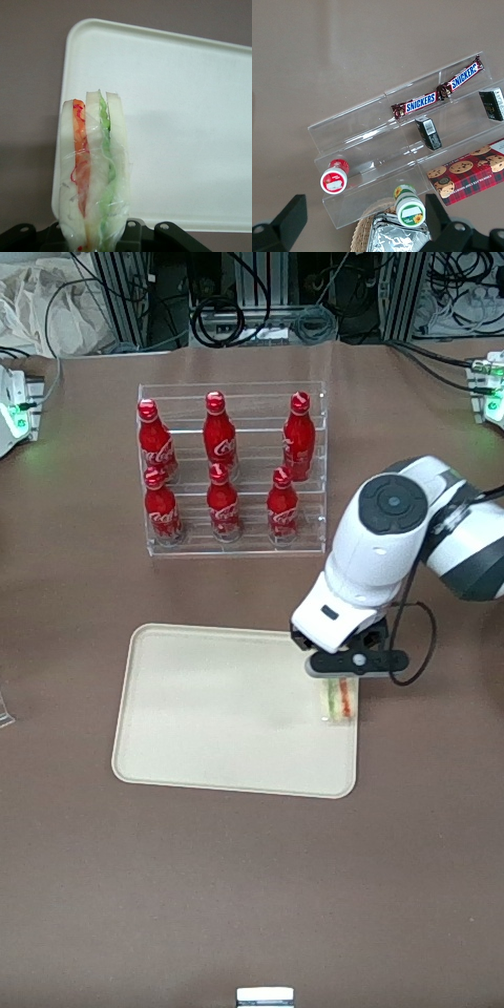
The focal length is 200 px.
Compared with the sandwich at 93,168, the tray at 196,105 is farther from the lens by 16 cm.
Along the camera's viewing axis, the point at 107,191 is 11 cm out.
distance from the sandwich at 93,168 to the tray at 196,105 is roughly 20 cm
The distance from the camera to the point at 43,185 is 25 cm.
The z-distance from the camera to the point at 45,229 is 11 cm.
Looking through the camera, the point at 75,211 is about 10 cm away.
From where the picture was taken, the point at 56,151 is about 25 cm away.
